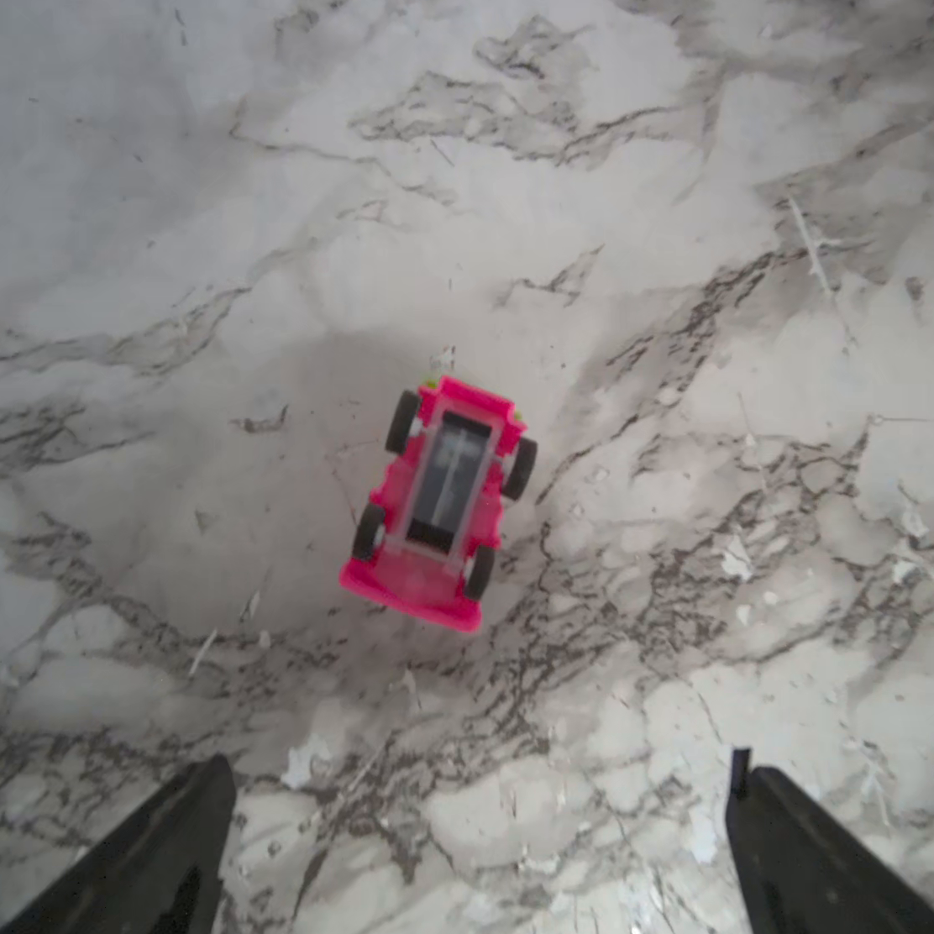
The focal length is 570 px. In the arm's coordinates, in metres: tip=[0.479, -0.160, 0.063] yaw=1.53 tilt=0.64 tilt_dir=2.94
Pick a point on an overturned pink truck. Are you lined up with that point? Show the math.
Overturned pink truck: at (438, 500)
Where the gripper would land if it went straight down: (455, 716)
Gap right in the picture ≈ -0.006 m
Gap up in the picture ≈ 0.047 m
Picture right, in the arm's axes = (cos(yaw), sin(yaw)) = (cos(1.53), sin(1.53)) = (0.041, 0.999)
Picture up, in the arm's axes = (-sin(yaw), cos(yaw)) = (-0.999, 0.041)
Move = gap right * picture right + gap up * picture up = -0.006 * (0.041, 0.999) + 0.047 * (-0.999, 0.041) = (-0.047, -0.004) m
New position = tip + move = (0.479, -0.160) + (-0.047, -0.004) = (0.432, -0.164) m
Length of the move = sqrt((-0.047)^2 + (-0.004)^2) = 0.047 m
Lined up (within 0.02 m)? 0.047 >= 0.02, so no
